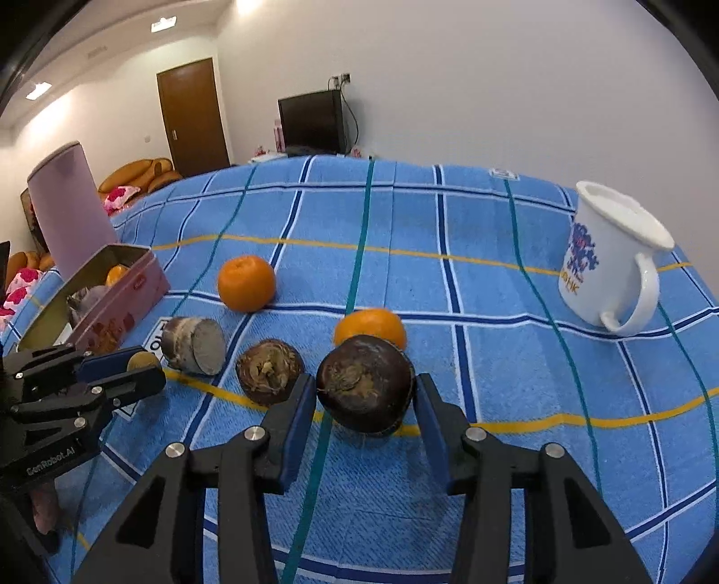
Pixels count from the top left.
Q1. If the smaller orange seen at (x=380, y=323) and the dark television were lined up directly in front of the lens without changing how far each is from it, which would stay fully visible, the smaller orange seen at (x=380, y=323) or the dark television?
A1. The smaller orange

Q2. Would the camera flash's light be stronger by the time it reached the smaller orange seen at (x=380, y=323) than at the dark television?
A2. Yes

